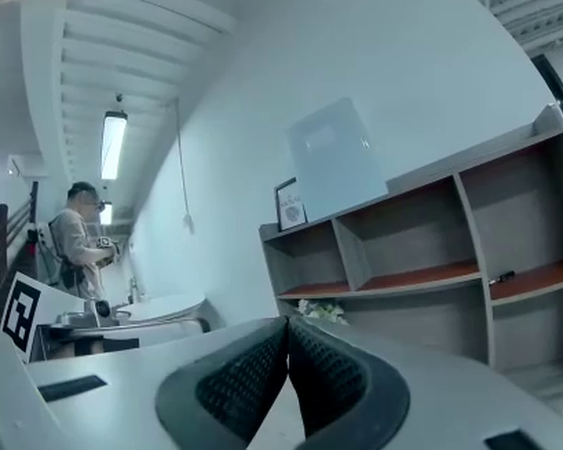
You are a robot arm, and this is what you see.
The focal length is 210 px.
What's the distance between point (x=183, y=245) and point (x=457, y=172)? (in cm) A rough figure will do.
The real-world distance between point (x=183, y=245) and point (x=457, y=172) is approximately 184 centimetres.

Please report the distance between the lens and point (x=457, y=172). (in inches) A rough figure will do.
From the viewpoint of this photo, point (x=457, y=172) is 13 inches away.

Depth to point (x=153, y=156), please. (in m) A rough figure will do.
The estimated depth of point (x=153, y=156) from the camera is 2.32 metres.

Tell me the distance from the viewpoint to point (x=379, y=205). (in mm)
The distance from the camera to point (x=379, y=205) is 528 millimetres.

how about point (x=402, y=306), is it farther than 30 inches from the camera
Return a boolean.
false

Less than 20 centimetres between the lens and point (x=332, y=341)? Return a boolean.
true

